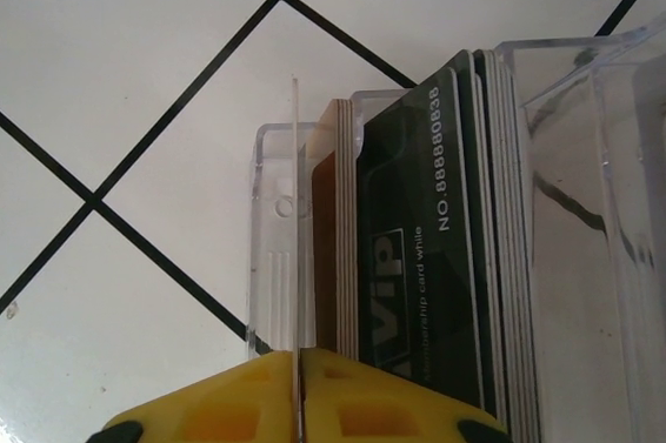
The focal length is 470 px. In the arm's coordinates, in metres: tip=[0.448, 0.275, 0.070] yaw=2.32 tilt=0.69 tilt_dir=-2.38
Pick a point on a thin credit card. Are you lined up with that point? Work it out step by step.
Thin credit card: at (298, 210)
Where the gripper would land, going straight down: (300, 351)
Gap right in the picture: about 0.001 m
Gap up in the picture: about 0.044 m
Picture right, in the arm's axes = (cos(yaw), sin(yaw)) = (cos(2.32), sin(2.32)) = (-0.681, 0.732)
Picture up, in the arm's axes = (-sin(yaw), cos(yaw)) = (-0.732, -0.681)
Move = gap right * picture right + gap up * picture up = 0.001 * (-0.681, 0.732) + 0.044 * (-0.732, -0.681) = (-0.033, -0.029) m
Target = tip + move = (0.448, 0.275) + (-0.033, -0.029) = (0.415, 0.246) m
Distance to move = sqrt((-0.033)^2 + (-0.029)^2) = 0.044 m
Lined up (within 0.02 m)? 0.044 >= 0.02, so no
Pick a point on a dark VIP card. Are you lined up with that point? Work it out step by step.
Dark VIP card: at (418, 259)
Where the gripper would land, going straight down: (300, 351)
Gap right in the picture: about 0.023 m
Gap up in the picture: about 0.021 m
Picture right, in the arm's axes = (cos(yaw), sin(yaw)) = (cos(2.32), sin(2.32)) = (-0.681, 0.732)
Picture up, in the arm's axes = (-sin(yaw), cos(yaw)) = (-0.732, -0.681)
Move = gap right * picture right + gap up * picture up = 0.023 * (-0.681, 0.732) + 0.021 * (-0.732, -0.681) = (-0.031, 0.003) m
Target = tip + move = (0.448, 0.275) + (-0.031, 0.003) = (0.417, 0.278) m
Distance to move = sqrt((-0.031)^2 + 0.003^2) = 0.031 m
Lined up (within 0.02 m)? 0.031 >= 0.02, so no
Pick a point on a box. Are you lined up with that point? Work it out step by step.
Box: at (279, 223)
Where the gripper would land, going straight down: (300, 351)
Gap right in the picture: about -0.005 m
Gap up in the picture: about 0.040 m
Picture right, in the arm's axes = (cos(yaw), sin(yaw)) = (cos(2.32), sin(2.32)) = (-0.681, 0.732)
Picture up, in the arm's axes = (-sin(yaw), cos(yaw)) = (-0.732, -0.681)
Move = gap right * picture right + gap up * picture up = -0.005 * (-0.681, 0.732) + 0.040 * (-0.732, -0.681) = (-0.026, -0.031) m
Target = tip + move = (0.448, 0.275) + (-0.026, -0.031) = (0.422, 0.244) m
Distance to move = sqrt((-0.026)^2 + (-0.031)^2) = 0.040 m
Lined up (within 0.02 m)? 0.040 >= 0.02, so no
